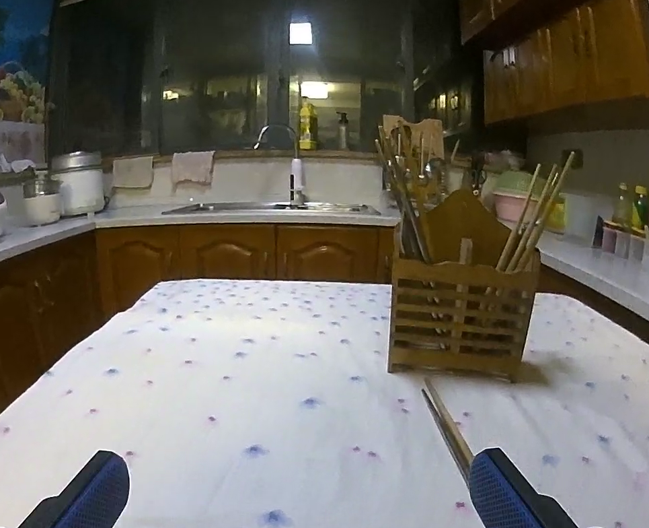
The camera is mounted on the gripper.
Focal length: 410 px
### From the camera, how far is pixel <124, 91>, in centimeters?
194.3

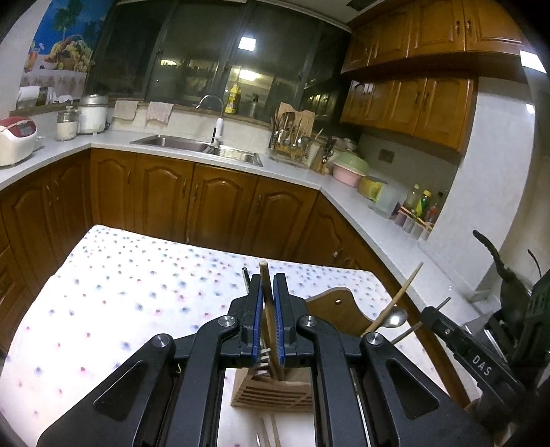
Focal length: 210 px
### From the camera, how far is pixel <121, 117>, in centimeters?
119.4

